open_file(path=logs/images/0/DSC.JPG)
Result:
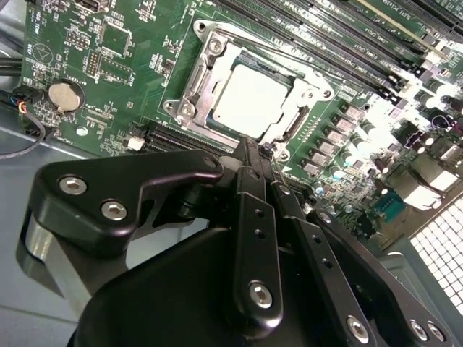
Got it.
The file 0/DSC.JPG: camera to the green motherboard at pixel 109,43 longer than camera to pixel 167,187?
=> yes
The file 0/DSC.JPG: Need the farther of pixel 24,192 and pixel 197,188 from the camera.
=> pixel 24,192
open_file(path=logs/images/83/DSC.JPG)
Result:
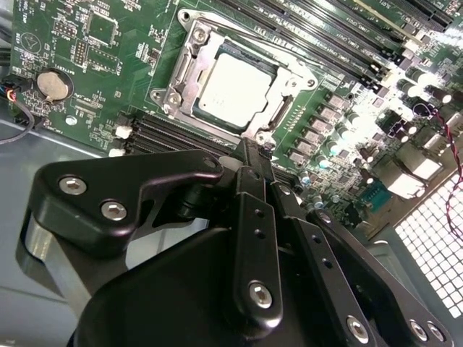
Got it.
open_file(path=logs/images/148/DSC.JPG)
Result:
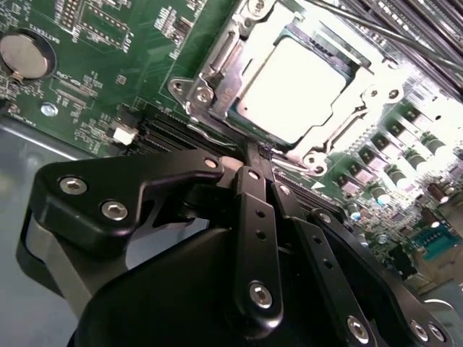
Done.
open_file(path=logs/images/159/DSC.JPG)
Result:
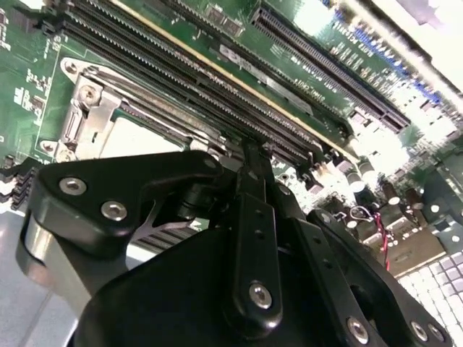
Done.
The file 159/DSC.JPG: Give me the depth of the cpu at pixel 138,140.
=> 15.1cm
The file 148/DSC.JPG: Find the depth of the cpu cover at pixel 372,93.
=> 14.1cm
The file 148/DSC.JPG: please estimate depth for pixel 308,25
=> 12.4cm
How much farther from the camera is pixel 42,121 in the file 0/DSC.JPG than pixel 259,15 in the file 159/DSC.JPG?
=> 9.9cm
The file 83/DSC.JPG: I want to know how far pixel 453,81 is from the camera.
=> 20.1cm
